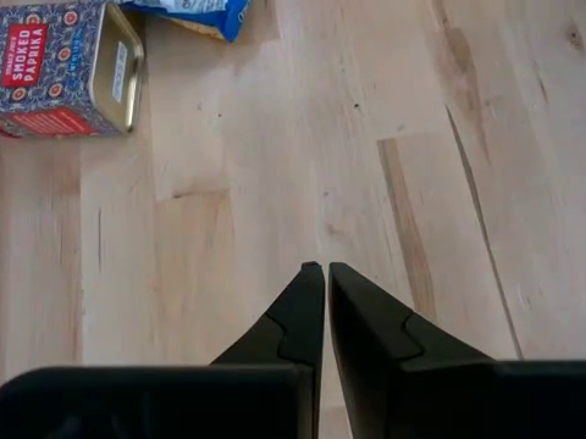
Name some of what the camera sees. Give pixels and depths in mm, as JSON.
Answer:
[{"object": "smoked paprika tin", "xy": [45, 71], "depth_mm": 208}]

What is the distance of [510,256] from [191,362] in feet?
0.57

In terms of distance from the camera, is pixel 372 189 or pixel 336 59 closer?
pixel 372 189

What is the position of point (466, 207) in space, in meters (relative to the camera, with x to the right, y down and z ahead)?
(0.094, -0.006, 0.213)

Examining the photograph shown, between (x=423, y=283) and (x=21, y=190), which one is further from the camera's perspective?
(x=21, y=190)

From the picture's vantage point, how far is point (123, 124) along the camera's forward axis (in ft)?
0.77

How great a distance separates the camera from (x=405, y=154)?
0.733ft

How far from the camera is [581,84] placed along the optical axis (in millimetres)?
224

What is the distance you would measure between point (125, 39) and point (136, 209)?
4.00 inches

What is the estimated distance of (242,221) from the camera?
22.3 cm

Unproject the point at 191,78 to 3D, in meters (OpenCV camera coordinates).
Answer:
(-0.064, -0.088, 0.248)

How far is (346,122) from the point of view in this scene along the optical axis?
9.12 inches

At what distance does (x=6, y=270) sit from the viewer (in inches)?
8.99

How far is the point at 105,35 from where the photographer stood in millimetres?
213

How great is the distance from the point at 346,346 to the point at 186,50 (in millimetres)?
227

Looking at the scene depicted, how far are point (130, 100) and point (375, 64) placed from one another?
5.93 inches

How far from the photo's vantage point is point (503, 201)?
0.696ft

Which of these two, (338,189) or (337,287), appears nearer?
(337,287)
